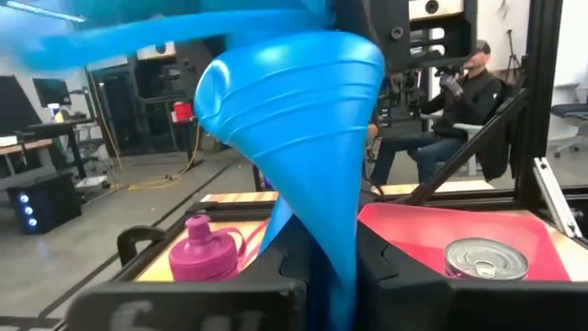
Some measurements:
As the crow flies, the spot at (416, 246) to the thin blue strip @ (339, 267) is 0.5 metres.
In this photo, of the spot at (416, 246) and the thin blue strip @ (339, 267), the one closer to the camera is the thin blue strip @ (339, 267).
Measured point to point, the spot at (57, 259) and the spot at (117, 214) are 0.8 metres apart.
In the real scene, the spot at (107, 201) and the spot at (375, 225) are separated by 3.9 metres, point to point.
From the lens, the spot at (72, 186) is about 3.1 metres away.
